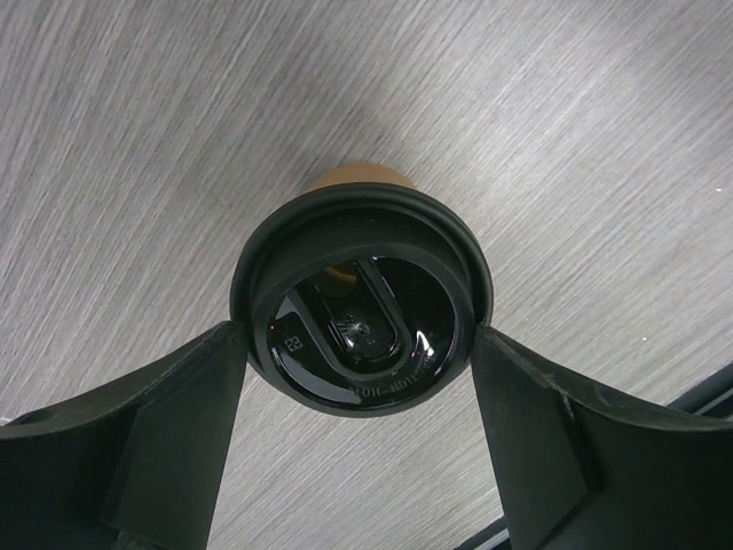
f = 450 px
distance from pixel [227, 496] to pixel [554, 422]?
1: 32.1 cm
2: 16.4 cm
3: 4.3 cm
4: 8.4 cm
1
Nearer to camera: pixel [205, 76], or pixel [44, 400]?
1: pixel [44, 400]
2: pixel [205, 76]
2
Tell me the distance from the camera to pixel [55, 93].
1: 90.2 cm
2: 43.1 cm
3: 20.6 cm
3
